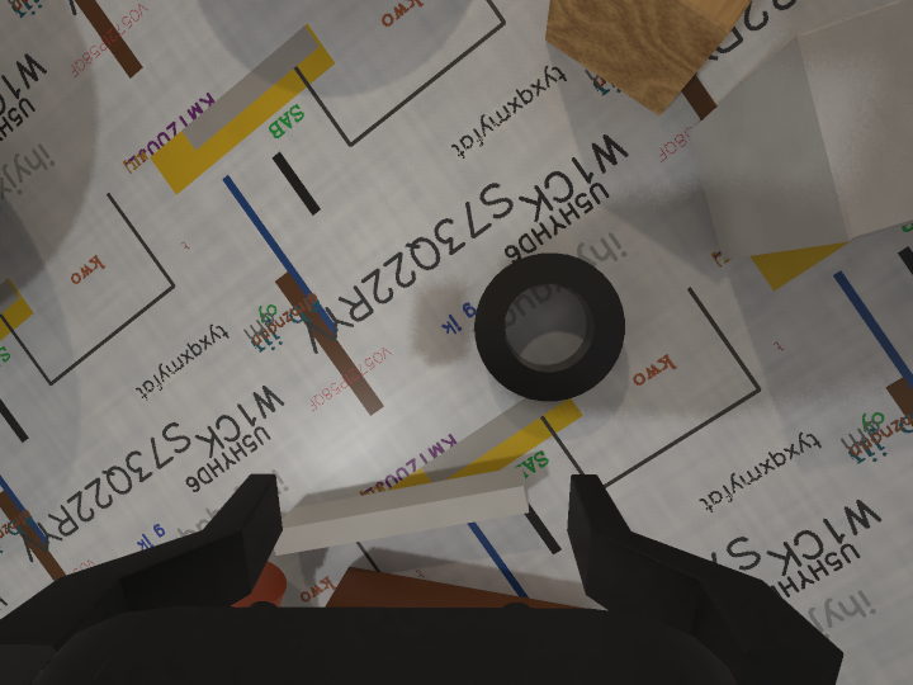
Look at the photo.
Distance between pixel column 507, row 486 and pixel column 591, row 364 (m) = 0.05
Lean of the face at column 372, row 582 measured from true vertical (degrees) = 0
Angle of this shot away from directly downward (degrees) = 8
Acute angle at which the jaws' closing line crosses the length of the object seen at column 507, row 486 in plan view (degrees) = 12
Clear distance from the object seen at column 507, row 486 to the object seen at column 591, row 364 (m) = 0.03
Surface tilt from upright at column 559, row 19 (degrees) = 0
